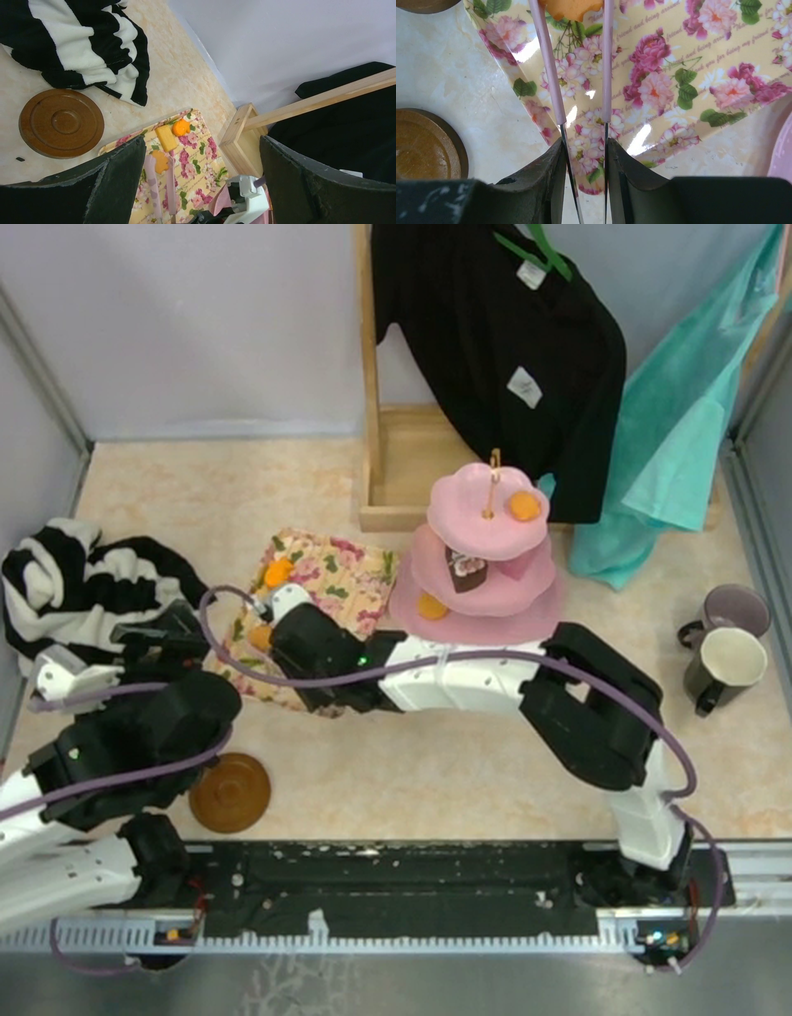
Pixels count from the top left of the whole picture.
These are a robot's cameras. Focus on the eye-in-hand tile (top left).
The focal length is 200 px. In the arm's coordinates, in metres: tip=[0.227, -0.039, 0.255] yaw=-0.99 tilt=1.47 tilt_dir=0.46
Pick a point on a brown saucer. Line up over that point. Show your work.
Brown saucer: pixel (61, 122)
Spot straight below the gripper: (77, 183)
Error right in the picture ~ -0.046 m
Error up in the picture ~ 0.081 m
Picture right, in the arm's axes = (cos(yaw), sin(yaw)) = (cos(-0.99), sin(-0.99)) = (0.549, -0.836)
Picture up, in the arm's axes = (-sin(yaw), cos(yaw)) = (0.836, 0.549)
Move = error right * picture right + error up * picture up = -0.046 * (0.549, -0.836) + 0.081 * (0.836, 0.549) = (0.042, 0.083) m
Goal = tip + move = (0.227, -0.039) + (0.042, 0.083) = (0.269, 0.044) m
Distance to move = sqrt(0.042**2 + 0.083**2) = 0.093 m
Lined up to begin with (within 0.02 m)? 0.093 >= 0.02, so no
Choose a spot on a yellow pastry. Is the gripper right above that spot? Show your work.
Yellow pastry: pixel (166, 137)
Spot straight below the gripper: (77, 183)
Error right in the picture ~ 0.145 m
Error up in the picture ~ 0.117 m
Picture right, in the arm's axes = (cos(yaw), sin(yaw)) = (cos(-0.99), sin(-0.99)) = (0.549, -0.836)
Picture up, in the arm's axes = (-sin(yaw), cos(yaw)) = (0.836, 0.549)
Move = error right * picture right + error up * picture up = 0.145 * (0.549, -0.836) + 0.117 * (0.836, 0.549) = (0.177, -0.057) m
Goal = tip + move = (0.227, -0.039) + (0.177, -0.057) = (0.404, -0.096) m
Distance to move = sqrt(0.177**2 + (-0.057)**2) = 0.186 m
Lined up (within 0.02 m)? 0.186 >= 0.02, so no
